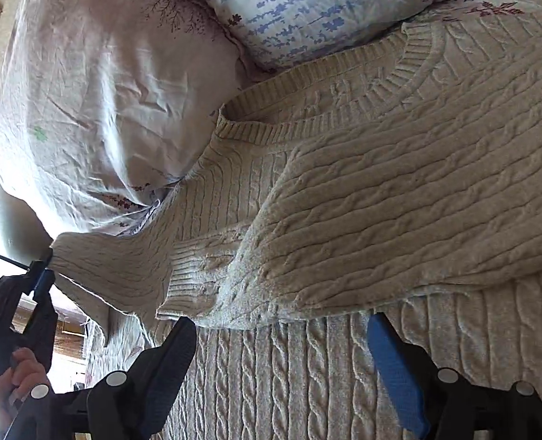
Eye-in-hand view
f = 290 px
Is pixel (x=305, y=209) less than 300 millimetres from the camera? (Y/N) Y
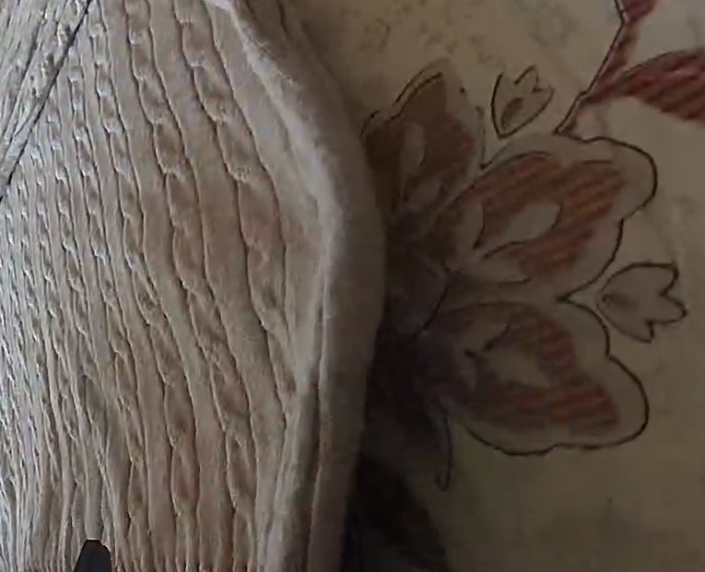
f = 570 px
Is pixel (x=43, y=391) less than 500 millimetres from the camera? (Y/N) Y
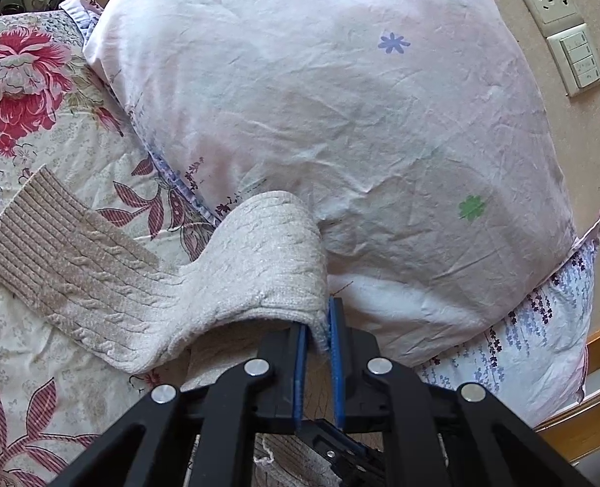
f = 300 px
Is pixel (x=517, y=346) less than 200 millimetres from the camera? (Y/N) N
